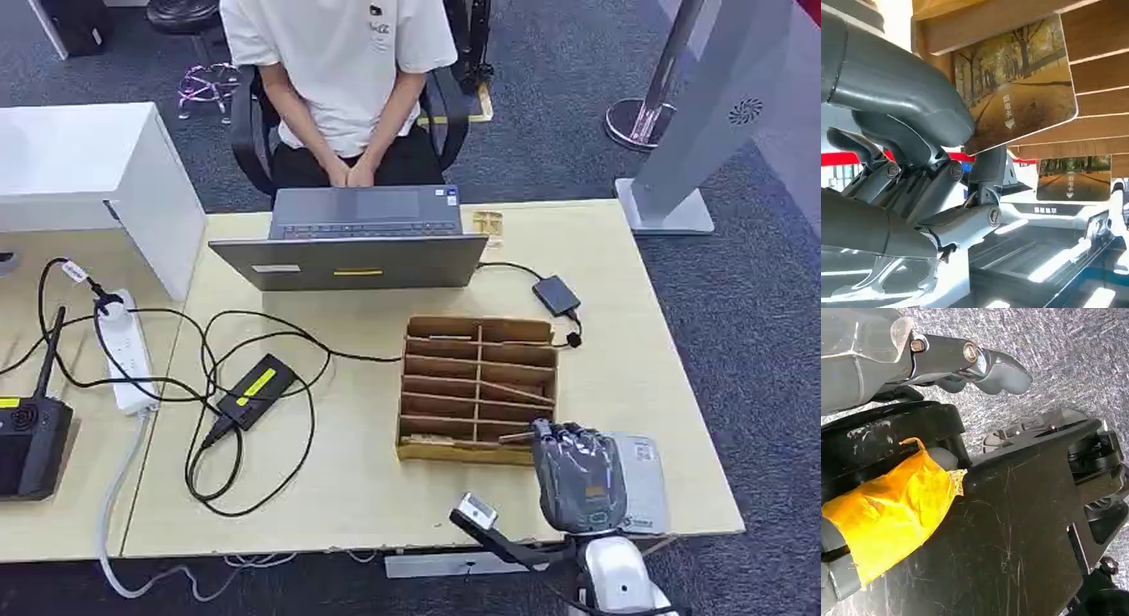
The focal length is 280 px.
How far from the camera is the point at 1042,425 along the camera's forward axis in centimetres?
41.3

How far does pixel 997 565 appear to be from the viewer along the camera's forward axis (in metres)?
0.113

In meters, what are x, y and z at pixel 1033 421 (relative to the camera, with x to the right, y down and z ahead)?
(0.084, -0.060, 0.419)

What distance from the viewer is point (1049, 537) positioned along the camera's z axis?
0.436 ft

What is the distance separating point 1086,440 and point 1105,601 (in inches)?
5.16

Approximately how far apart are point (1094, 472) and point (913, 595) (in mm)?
122

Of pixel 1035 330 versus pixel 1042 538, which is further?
pixel 1035 330

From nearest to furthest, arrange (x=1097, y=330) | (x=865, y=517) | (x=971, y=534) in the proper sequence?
(x=865, y=517)
(x=971, y=534)
(x=1097, y=330)

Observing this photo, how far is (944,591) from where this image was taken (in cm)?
10.0

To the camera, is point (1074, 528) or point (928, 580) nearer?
point (928, 580)

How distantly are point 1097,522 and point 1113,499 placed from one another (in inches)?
0.70

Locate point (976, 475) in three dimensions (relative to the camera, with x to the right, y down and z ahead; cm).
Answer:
(0.0, 0.5, 11.5)

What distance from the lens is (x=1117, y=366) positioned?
368mm

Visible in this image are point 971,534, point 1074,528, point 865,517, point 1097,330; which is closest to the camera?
point 865,517

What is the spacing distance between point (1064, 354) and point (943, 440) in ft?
1.095

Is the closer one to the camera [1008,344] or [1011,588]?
[1011,588]

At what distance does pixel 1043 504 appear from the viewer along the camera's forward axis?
13.3 cm

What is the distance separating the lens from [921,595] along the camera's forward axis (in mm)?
95

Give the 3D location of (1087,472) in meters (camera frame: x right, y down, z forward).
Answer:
(0.066, 0.006, 0.172)

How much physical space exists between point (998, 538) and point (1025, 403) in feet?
1.102

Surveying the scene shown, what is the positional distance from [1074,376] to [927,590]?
0.366m

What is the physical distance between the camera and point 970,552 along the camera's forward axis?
10.7cm

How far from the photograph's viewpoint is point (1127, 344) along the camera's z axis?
359 millimetres
